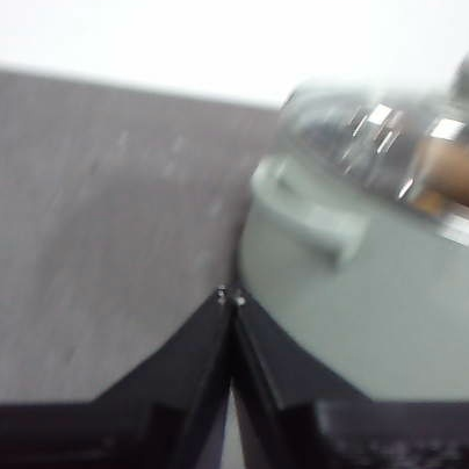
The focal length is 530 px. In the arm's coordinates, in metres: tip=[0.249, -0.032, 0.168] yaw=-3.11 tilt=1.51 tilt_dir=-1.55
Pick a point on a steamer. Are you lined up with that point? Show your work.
Steamer: at (384, 300)
Where the gripper would land if lowered straight down: below the picture
Offset right in the picture ≈ 0.093 m
Offset up in the picture ≈ 0.112 m
Picture right, in the arm's axes = (cos(yaw), sin(yaw)) = (cos(-3.11), sin(-3.11)) = (-1.000, -0.032)
Picture up, in the arm's axes = (-sin(yaw), cos(yaw)) = (0.032, -1.000)
Move = offset right × picture right + offset up × picture up = 0.093 × (-1.000, -0.032) + 0.112 × (0.032, -1.000) = (-0.089, -0.115) m
Target = tip + move = (0.249, -0.032) + (-0.089, -0.115) = (0.160, -0.147) m
Length of the move = √((-0.089)² + (-0.115)²) = 0.145 m
Lined up (within 0.02 m)? 0.145 ≥ 0.02, so no
